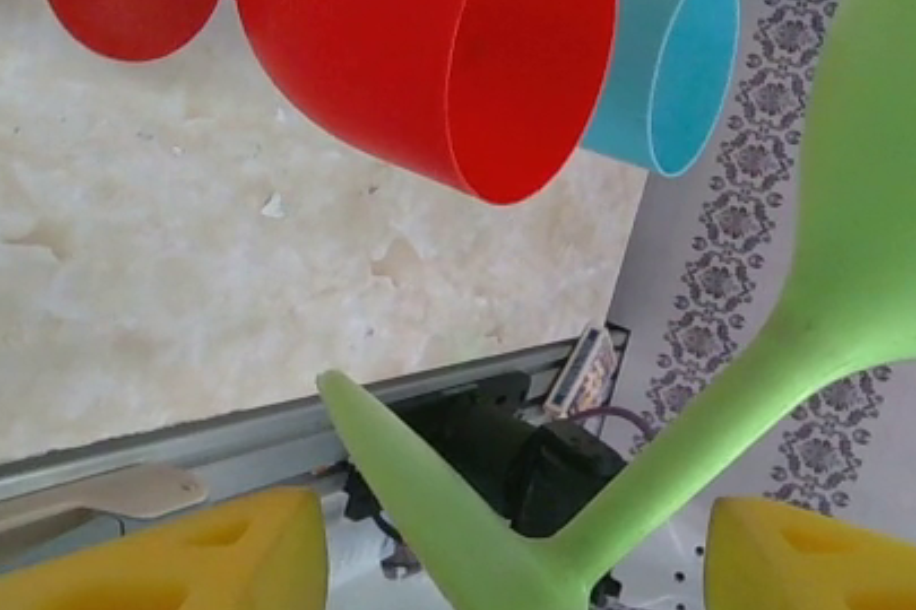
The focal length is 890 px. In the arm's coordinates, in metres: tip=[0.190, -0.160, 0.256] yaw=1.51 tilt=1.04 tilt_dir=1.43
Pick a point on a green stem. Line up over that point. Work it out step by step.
Green stem: at (706, 441)
Going straight down, the gripper lands at: (517, 535)
Offset right in the image ≈ 0.025 m
Offset up in the image ≈ -0.002 m
Image right, in the arm's axes = (cos(yaw), sin(yaw)) = (cos(1.51), sin(1.51)) = (0.061, 0.998)
Image up, in the arm's axes = (-sin(yaw), cos(yaw)) = (-0.998, 0.061)
Move = offset right · image right + offset up · image up = 0.025 · (0.061, 0.998) + (-0.002) · (-0.998, 0.061) = (0.004, 0.025) m
Goal = tip + move = (0.190, -0.160) + (0.004, 0.025) = (0.194, -0.135) m
Length of the move = √(0.004² + 0.025²) = 0.025 m
Lined up already (within 0.02 m)? 0.025 ≥ 0.02, so no
